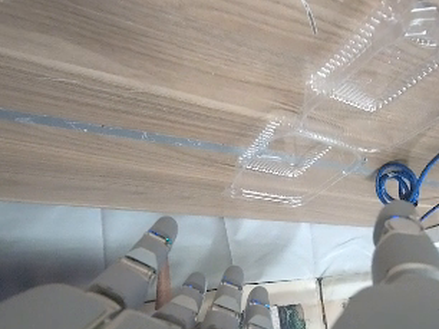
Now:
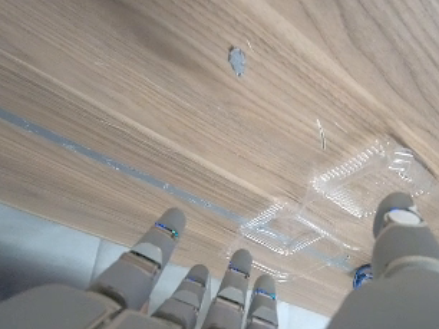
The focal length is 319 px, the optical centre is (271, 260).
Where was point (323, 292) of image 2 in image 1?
[344, 203]
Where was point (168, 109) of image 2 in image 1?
[112, 39]
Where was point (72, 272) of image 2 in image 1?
[84, 250]
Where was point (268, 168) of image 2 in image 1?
[253, 81]
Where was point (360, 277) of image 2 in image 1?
[382, 180]
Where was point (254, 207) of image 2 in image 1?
[248, 132]
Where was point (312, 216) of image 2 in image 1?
[316, 125]
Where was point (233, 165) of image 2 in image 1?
[210, 89]
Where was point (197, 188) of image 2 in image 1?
[179, 129]
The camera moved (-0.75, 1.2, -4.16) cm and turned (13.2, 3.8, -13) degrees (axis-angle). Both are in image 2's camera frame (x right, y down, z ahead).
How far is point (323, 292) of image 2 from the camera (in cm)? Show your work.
Same point in image 1: (344, 203)
Lens distortion: small
Without the rotation = (344, 203) rotated by (-13.2, -3.8, 13) degrees = (324, 292)
Shift in x = 324 − 323 = 1 px, too small to triangulate
Estimated depth ≈ 74.2 cm
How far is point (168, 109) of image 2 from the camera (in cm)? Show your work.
Same point in image 1: (112, 39)
Lens distortion: small, but non-square pixels can throw off triangulation
Estimated depth ≈ 31.8 cm
